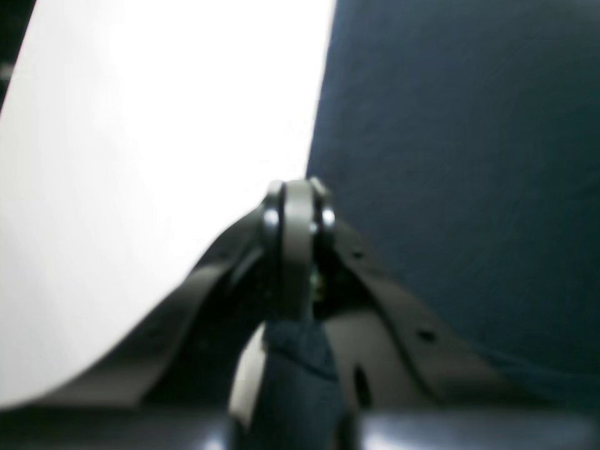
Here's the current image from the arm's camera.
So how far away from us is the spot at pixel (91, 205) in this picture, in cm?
About 22.8 centimetres.
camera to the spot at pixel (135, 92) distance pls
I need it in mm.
About 245 millimetres.
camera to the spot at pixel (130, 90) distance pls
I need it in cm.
About 24.6 centimetres.
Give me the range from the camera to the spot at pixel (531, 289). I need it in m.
About 0.199 metres.
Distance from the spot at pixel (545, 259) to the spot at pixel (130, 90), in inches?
About 11.7 inches.
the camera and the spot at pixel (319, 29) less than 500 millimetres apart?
Yes.
